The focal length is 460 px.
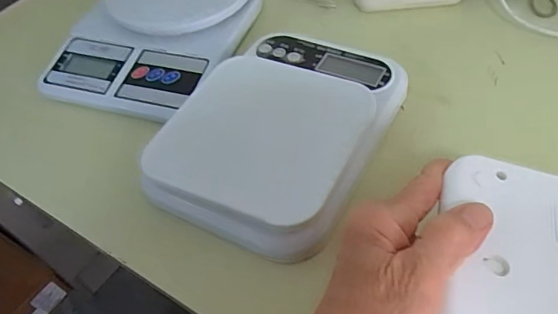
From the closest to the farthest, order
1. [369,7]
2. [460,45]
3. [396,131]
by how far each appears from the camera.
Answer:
1. [396,131]
2. [460,45]
3. [369,7]

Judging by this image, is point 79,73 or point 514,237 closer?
point 514,237

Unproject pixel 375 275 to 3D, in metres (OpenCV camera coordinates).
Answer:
(0.043, 0.052, 0.200)

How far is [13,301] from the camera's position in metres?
1.15

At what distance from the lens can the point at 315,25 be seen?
1.474 feet

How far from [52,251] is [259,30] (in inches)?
31.11

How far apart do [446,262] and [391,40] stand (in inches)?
10.40

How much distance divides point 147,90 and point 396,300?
292 millimetres

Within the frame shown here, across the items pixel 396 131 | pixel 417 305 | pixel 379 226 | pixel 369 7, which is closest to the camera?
pixel 417 305

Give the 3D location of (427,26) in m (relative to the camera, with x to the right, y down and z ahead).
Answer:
(0.141, -0.123, 0.427)

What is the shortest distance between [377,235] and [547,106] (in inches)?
8.98

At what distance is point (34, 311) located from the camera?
3.562 feet

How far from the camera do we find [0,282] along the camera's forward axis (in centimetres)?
108.9

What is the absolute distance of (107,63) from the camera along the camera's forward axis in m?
0.42

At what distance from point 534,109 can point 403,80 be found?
0.10m

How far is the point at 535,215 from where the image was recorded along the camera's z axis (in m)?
0.24

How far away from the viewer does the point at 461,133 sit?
34.4 centimetres

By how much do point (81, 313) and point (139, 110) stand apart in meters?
0.90

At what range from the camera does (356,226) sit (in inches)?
8.78

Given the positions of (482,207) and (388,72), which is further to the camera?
(388,72)

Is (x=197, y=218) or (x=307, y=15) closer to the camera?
(x=197, y=218)

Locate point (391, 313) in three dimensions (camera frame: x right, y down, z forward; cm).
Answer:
(4.7, 6.6, 19.1)

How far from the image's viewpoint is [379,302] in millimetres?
194
